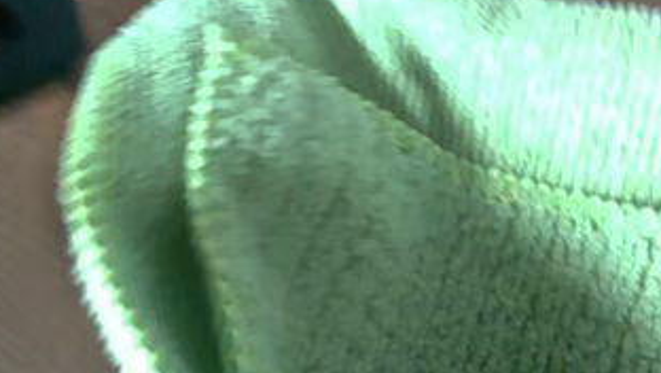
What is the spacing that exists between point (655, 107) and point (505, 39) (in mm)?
34

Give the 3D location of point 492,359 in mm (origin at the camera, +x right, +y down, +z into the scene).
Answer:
(33, 35, 140)

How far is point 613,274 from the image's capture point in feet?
0.451

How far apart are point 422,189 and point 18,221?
13.9cm

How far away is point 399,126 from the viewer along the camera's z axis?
0.156m

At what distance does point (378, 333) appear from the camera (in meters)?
0.143

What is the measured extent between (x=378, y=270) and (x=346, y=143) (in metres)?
0.028

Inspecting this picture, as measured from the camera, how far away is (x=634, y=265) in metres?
0.136

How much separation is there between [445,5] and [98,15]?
0.432ft

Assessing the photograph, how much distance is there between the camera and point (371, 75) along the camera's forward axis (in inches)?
6.38

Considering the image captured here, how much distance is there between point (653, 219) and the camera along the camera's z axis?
0.138 metres

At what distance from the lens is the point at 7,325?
0.667ft

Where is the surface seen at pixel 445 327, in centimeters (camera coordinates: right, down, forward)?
(2.4, 3.0, 14.4)

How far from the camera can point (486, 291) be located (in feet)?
0.475

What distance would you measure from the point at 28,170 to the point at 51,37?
3.92 inches

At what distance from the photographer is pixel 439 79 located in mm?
158

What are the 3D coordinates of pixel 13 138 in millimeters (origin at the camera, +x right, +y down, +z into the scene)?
(-110, -16, 233)

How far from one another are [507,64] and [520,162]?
0.022 m
